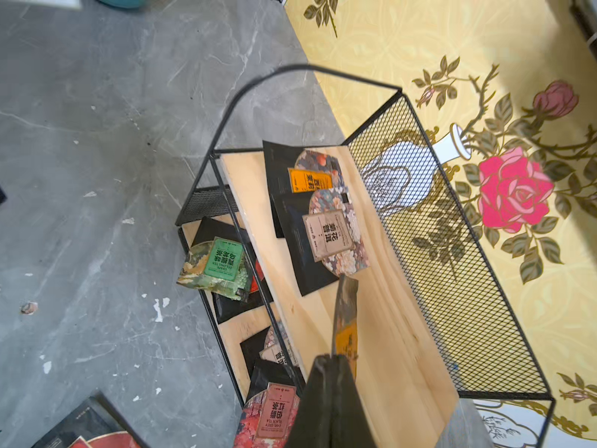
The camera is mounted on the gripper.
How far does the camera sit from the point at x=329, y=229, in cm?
22.9 centimeters
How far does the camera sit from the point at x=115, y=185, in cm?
32.0 centimeters
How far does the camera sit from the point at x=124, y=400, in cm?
25.8 centimeters
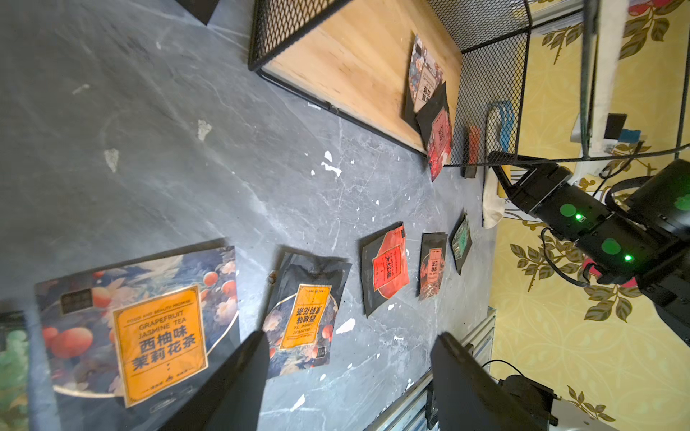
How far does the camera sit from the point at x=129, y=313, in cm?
12.2 centimeters
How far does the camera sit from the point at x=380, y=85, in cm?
22.2 centimeters
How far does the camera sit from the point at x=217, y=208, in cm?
14.9 centimeters
